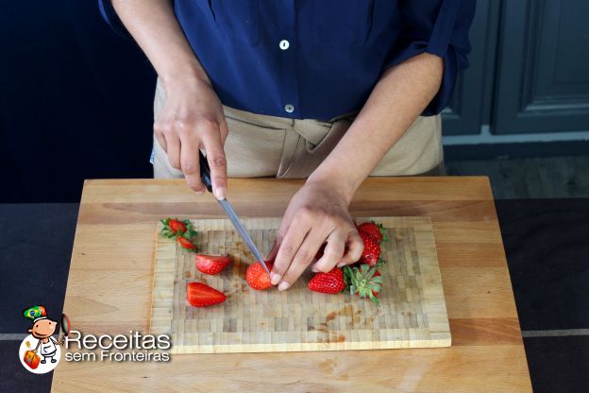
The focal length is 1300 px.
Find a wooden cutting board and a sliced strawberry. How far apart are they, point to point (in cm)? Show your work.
Wooden cutting board: at (298, 302), depth: about 143.6 cm
Sliced strawberry: at (203, 295), depth: about 142.3 cm
Offset across the image: about 10.5 cm
Depth offset = 143.6 - 142.3 = 1.3 cm
Distance = sqrt(offset across the image^2 + depth offset^2) = sqrt(10.5^2 + 1.3^2) = 10.6 cm
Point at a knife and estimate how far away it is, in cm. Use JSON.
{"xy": [229, 212], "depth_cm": 145.1}
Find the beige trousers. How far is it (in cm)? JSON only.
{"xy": [307, 145], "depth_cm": 161.7}
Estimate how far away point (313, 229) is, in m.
1.43
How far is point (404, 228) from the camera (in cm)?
152.8
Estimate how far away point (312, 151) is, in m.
1.61
